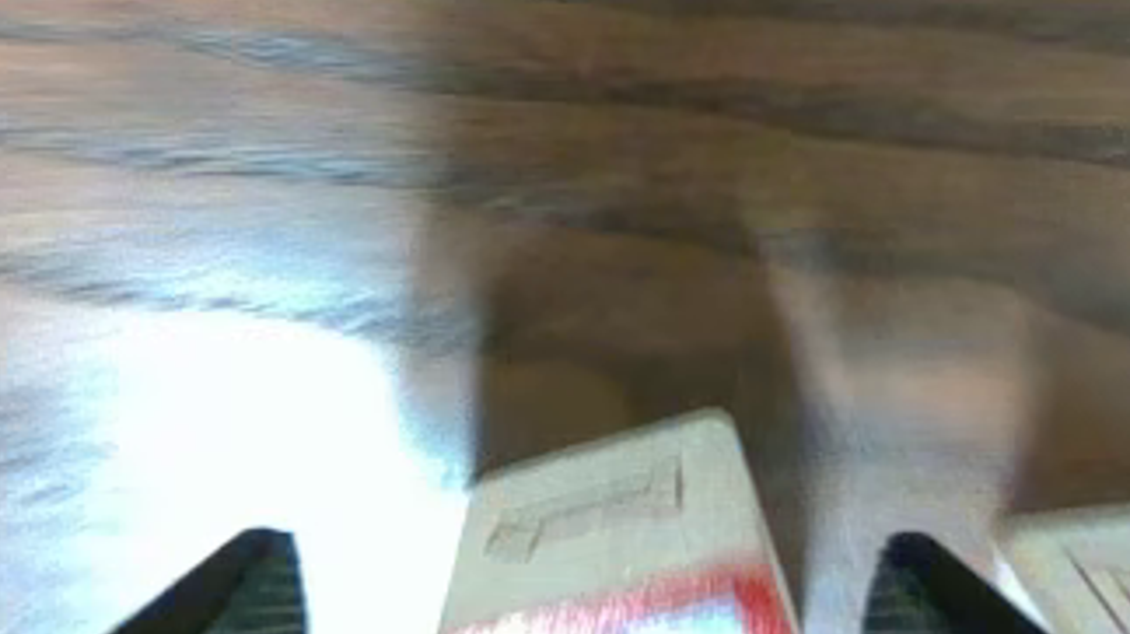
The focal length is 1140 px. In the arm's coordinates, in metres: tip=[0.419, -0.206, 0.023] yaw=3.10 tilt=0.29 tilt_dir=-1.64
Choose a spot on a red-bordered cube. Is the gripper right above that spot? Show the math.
Red-bordered cube: at (620, 607)
Spot straight below the gripper: (564, 588)
Gap right in the image ≈ 0.005 m
Gap up in the image ≈ 0.000 m
Image right, in the arm's axes = (cos(yaw), sin(yaw)) = (cos(3.10), sin(3.10)) = (-0.999, 0.042)
Image up, in the arm's axes = (-sin(yaw), cos(yaw)) = (-0.042, -0.999)
Move = gap right × image right + gap up × image up = 0.005 × (-0.999, 0.042) + 0.000 × (-0.042, -0.999) = (-0.005, 0.000) m
Goal = tip + move = (0.419, -0.206) + (-0.005, 0.000) = (0.414, -0.206) m
Distance to move = √((-0.005)² + 0.000²) = 0.005 m
Lined up (within 0.02 m)? 0.005 < 0.02, so yes
